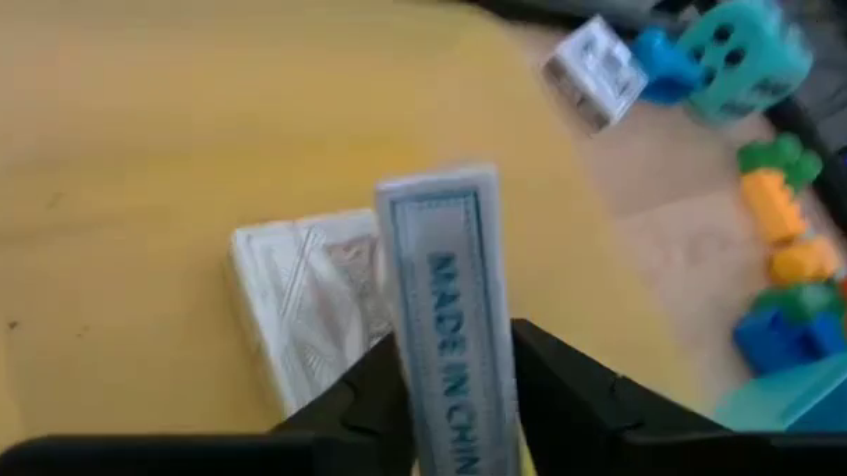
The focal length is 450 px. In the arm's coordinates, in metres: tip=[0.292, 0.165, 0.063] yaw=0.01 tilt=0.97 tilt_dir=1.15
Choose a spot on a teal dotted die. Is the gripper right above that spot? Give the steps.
Teal dotted die: pixel (747, 46)
Spot straight below the gripper: (345, 388)
Gap right in the picture ≈ 0.302 m
Gap up in the picture ≈ 0.298 m
Picture right, in the arm's axes = (cos(yaw), sin(yaw)) = (cos(0.01), sin(0.01)) = (1.000, 0.010)
Picture up, in the arm's axes = (-sin(yaw), cos(yaw)) = (-0.010, 1.000)
Move = gap right * picture right + gap up * picture up = 0.302 * (1.000, 0.010) + 0.298 * (-0.010, 1.000) = (0.299, 0.301) m
Target = tip + move = (0.292, 0.165) + (0.299, 0.301) = (0.591, 0.466) m
Distance to move = sqrt(0.299^2 + 0.301^2) = 0.424 m
Lined up (within 0.02 m)? 0.424 >= 0.02, so no
